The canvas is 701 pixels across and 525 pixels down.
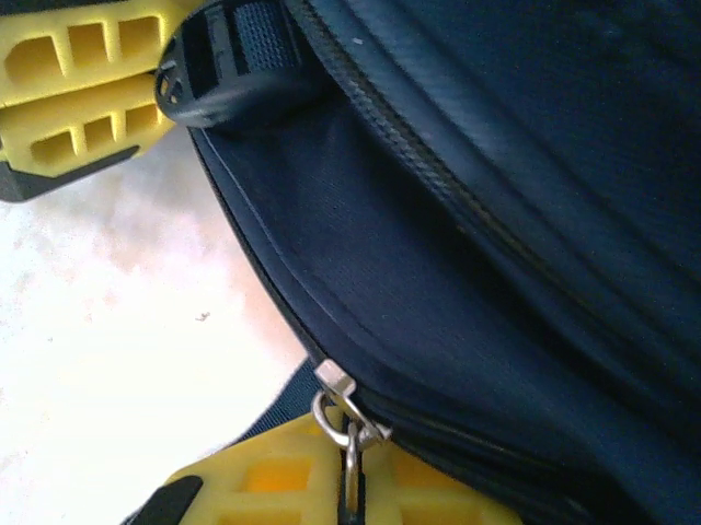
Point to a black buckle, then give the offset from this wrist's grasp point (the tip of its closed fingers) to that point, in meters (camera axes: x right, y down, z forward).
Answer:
(225, 66), offset (-0.029, -0.081, 0.004)

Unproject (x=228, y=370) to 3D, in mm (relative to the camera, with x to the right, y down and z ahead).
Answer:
(-43, 37, 153)

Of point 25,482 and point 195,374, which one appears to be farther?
point 25,482

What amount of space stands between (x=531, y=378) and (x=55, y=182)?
0.419ft

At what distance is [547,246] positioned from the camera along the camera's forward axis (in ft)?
0.255

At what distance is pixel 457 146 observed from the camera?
0.273ft

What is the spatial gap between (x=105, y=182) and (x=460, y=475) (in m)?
0.211

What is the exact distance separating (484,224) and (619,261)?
0.024 m

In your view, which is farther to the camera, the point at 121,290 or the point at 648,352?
the point at 121,290

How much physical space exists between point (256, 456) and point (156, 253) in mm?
136

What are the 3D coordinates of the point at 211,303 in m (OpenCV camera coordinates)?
(-0.053, 0.014, 0.163)

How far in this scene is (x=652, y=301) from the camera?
7.1 cm

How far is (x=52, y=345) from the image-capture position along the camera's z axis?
19.6 centimetres

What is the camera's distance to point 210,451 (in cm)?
14.8

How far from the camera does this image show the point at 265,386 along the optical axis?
145 millimetres

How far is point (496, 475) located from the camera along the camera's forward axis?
0.207ft

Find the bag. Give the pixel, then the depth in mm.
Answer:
(493, 219), 82 mm

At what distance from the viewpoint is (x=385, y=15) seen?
85 mm

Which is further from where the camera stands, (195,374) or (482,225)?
(195,374)
